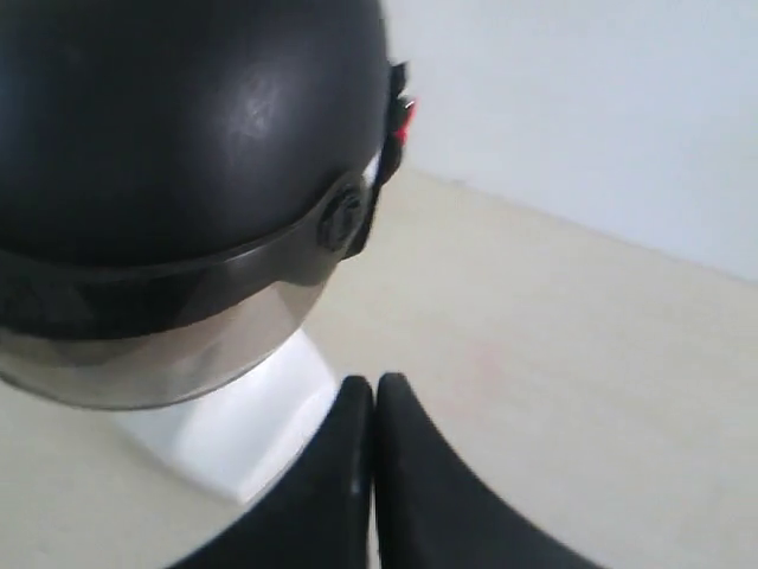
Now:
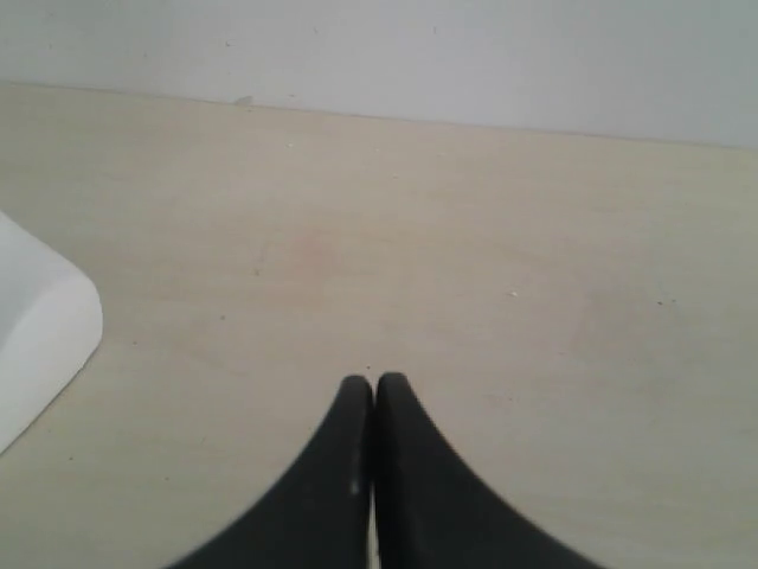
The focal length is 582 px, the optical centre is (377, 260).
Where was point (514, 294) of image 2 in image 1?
[654, 462]
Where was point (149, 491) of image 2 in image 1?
hidden
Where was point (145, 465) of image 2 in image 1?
hidden
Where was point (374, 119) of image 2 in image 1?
[571, 229]
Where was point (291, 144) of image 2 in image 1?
[493, 244]
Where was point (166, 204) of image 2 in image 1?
[387, 289]
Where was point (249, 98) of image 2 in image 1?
[465, 186]
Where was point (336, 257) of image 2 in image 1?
[510, 379]
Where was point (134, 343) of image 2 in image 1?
hidden
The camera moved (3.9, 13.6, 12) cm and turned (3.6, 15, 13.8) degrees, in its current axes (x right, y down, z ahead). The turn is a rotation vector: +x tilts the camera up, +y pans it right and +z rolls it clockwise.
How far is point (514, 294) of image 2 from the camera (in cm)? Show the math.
In image 1: (654, 462)
Lens distortion: small
Corrected for the turn = (654, 462) rotated by (-3.6, -15, -13.8) degrees = (529, 433)
Disparity in y = 433 - 294 = 139 px
Pixels from centre = 433 - 260 = 173 px
Depth = (focal length * move down - pixels from centre * move ahead) / disparity = (582 * 13.6 - 173 * 12) / 139 = (7915.2 - 2076) / 139 = 5839.2 / 139 = 42.0 cm
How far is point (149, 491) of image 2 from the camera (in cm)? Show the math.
In image 1: hidden, so can't triangulate
Depth by eye ~ 29.0 cm
